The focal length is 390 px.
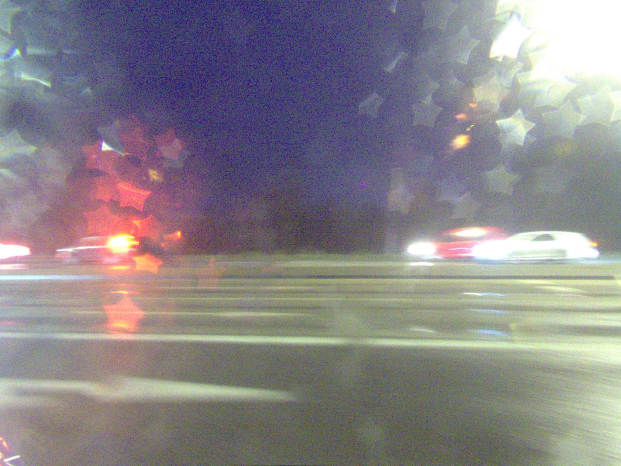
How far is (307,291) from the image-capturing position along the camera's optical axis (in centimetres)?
949

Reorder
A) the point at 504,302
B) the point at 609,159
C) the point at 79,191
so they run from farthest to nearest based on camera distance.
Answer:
the point at 79,191 > the point at 609,159 > the point at 504,302

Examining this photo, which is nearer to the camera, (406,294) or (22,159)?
(406,294)

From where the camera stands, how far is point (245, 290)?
9.54 metres

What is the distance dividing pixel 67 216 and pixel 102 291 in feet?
120

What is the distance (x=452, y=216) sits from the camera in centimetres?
3293

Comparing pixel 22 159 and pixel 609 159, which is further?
pixel 22 159

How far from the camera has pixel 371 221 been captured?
34287 mm

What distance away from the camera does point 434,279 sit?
1120 centimetres

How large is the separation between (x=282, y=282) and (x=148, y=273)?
15.7 ft

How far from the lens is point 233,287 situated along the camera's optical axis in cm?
1008

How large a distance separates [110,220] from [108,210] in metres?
3.07

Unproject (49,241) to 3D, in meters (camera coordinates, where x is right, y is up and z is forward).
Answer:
(-26.75, -0.87, 38.12)

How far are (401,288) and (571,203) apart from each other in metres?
34.0

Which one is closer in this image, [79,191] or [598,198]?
[598,198]

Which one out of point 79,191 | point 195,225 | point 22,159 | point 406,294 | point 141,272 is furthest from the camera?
point 195,225

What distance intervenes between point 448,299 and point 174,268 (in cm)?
954

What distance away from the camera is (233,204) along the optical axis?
143ft

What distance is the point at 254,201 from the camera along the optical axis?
42.5m

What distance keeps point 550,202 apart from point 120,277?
102 ft

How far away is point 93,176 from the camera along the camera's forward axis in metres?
37.1

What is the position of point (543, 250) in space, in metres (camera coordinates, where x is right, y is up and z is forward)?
(10.13, -0.75, 17.51)

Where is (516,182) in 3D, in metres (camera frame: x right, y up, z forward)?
(19.29, 4.59, 37.63)
